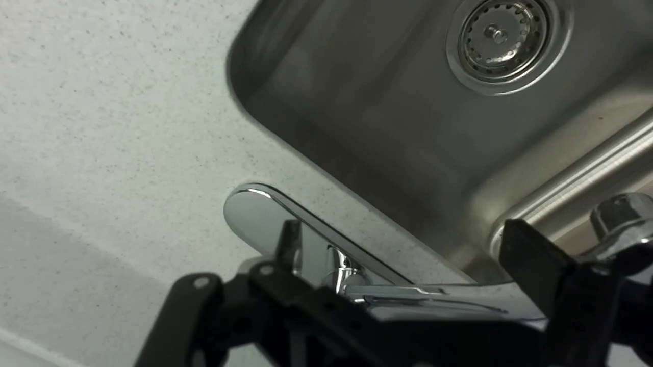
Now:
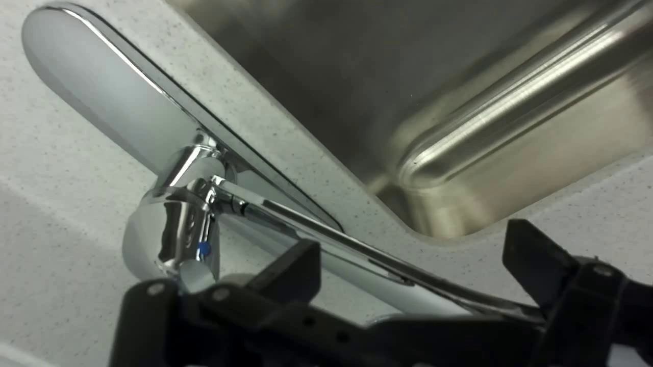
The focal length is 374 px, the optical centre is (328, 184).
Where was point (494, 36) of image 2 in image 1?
[563, 126]
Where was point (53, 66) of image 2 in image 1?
[243, 224]
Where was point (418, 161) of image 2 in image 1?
hidden
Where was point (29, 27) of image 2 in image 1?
[228, 202]
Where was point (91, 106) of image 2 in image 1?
[267, 246]
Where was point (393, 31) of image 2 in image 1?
[471, 132]
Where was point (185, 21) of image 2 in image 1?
[334, 185]
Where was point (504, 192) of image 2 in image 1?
hidden
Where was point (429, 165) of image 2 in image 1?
hidden
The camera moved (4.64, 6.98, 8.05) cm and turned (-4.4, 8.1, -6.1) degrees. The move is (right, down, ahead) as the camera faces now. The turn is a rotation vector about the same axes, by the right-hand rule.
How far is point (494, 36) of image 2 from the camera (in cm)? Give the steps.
Same point in image 1: (563, 126)
Lens distortion: small
Corrected for the turn = (563, 126) rotated by (4.4, -8.1, 6.1) degrees = (503, 123)
Disparity in y = 123 − 36 = 87 px
Pixels from centre = 123 − 184 = -61 px
Depth = (focal length × move down − pixels from centre × move ahead) ÷ disparity = (374 × 6.98 − (-61) × 8.05) ÷ 87 = (2610.52 − (-491.05)) ÷ 87 = 3101.57 ÷ 87 = 35.7 cm
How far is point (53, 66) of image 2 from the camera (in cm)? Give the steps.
Same point in image 1: (243, 224)
Lens distortion: small
Corrected for the turn = (243, 224) rotated by (4.4, -8.1, 6.1) degrees = (183, 184)
Disparity in x = 183 − 53 = 130 px
Pixels from centre = 183 − 328 = -145 px
Depth = (focal length × move right − pixels from centre × move ahead) ÷ disparity = (374 × 4.64 − (-145) × 8.05) ÷ 130 = (1735.36 − (-1167.25)) ÷ 130 = 2902.61 ÷ 130 = 22.3 cm
